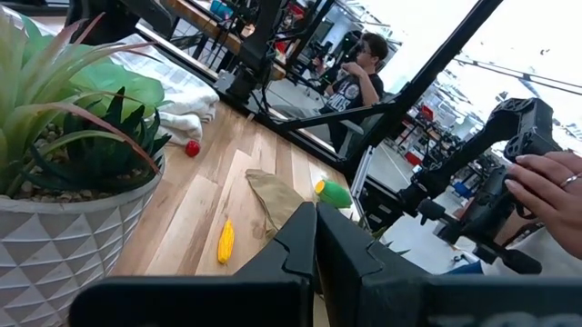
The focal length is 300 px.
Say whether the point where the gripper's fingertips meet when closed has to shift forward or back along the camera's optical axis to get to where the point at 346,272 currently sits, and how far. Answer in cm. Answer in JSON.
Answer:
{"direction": "back", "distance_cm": 4.2}

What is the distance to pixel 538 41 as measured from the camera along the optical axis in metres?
3.137

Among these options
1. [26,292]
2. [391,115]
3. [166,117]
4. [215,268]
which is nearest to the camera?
[26,292]

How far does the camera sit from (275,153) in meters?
0.665

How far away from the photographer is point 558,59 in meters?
3.066

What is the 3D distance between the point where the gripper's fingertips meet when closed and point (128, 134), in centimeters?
11.3

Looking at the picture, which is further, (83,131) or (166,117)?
(166,117)

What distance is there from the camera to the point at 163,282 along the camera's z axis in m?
0.034

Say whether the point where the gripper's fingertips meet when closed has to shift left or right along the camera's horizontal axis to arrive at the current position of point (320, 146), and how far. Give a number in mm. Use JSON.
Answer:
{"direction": "right", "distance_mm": 68}

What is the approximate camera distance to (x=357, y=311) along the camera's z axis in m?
0.062

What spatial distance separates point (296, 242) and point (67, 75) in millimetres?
129

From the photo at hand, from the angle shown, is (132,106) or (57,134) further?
(132,106)

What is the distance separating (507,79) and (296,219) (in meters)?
4.524

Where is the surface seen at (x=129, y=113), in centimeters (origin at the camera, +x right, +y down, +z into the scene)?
(-9.1, -2.9, 16.3)

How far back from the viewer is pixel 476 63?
12.505 ft

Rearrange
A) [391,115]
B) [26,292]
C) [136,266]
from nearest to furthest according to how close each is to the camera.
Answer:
[26,292]
[136,266]
[391,115]

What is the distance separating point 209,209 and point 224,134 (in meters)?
0.231

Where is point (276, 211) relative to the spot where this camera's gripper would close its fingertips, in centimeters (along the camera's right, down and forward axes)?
(-3.6, 5.3, 36.3)

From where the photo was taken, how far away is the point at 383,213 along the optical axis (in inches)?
35.08

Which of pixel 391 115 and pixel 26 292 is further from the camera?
pixel 391 115

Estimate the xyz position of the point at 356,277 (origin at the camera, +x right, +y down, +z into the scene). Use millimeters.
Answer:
(13, 23, 62)

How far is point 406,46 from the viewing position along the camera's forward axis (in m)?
3.434

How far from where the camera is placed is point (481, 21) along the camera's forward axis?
665 millimetres

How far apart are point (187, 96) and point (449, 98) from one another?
429.8 cm

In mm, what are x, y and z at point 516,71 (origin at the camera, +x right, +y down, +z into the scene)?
(2677, -1138, 3496)

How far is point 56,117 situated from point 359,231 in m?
0.148

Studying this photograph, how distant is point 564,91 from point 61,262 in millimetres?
4333
